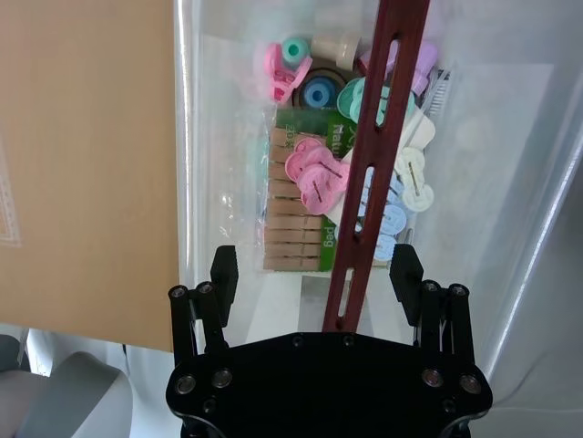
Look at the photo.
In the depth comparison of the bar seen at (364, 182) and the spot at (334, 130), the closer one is the bar seen at (364, 182).
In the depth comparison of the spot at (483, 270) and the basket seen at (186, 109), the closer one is the basket seen at (186, 109).
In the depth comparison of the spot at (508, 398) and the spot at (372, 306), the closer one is the spot at (372, 306).
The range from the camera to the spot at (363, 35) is 28.5 cm.
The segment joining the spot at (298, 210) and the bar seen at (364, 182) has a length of 16.3 cm.
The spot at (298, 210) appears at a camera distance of 32.7 cm.
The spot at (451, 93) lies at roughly 30.0 cm from the camera.
